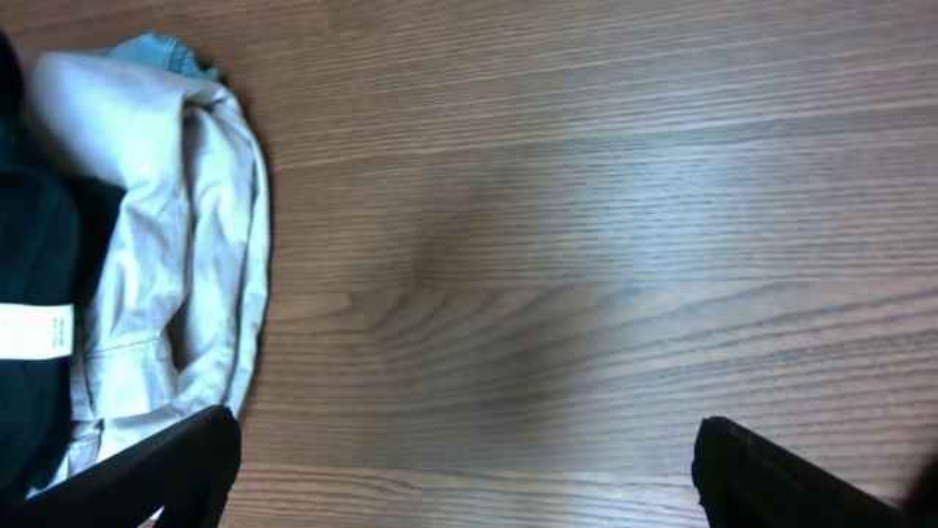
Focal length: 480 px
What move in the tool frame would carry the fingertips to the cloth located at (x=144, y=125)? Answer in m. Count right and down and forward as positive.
[-0.177, -0.028, 0.192]
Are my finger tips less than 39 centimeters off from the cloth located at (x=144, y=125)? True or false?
true
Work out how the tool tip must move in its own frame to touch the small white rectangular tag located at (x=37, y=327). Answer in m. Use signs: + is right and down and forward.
[-0.209, 0.056, 0.120]
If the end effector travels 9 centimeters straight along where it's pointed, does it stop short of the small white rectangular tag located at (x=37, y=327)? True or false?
true
